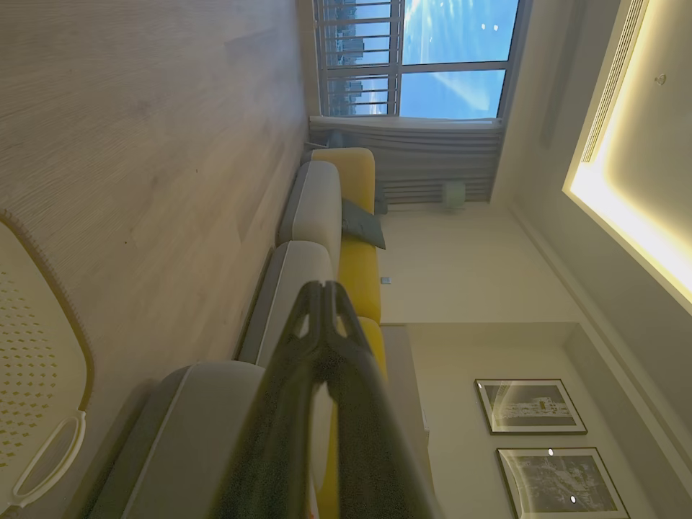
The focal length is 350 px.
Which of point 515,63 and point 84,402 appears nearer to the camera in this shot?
point 84,402

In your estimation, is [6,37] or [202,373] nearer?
[6,37]

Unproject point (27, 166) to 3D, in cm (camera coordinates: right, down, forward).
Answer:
(-50.0, -14.5, 51.2)

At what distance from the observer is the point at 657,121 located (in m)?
2.79

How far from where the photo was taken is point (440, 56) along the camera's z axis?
3822mm

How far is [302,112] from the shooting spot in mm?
3460

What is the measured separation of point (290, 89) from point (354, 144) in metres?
1.37

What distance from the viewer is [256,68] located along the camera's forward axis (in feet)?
5.98

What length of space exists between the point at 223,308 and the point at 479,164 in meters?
3.67

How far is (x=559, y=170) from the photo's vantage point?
3530 millimetres

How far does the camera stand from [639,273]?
2610 mm

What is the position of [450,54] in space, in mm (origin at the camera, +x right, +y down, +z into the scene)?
(1146, -2256, 3815)

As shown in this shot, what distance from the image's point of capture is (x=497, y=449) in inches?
91.51

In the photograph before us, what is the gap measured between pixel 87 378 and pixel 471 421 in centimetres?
256.2

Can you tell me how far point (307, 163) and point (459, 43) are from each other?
229.3 cm

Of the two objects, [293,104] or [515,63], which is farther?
[515,63]

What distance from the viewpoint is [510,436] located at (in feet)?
7.85
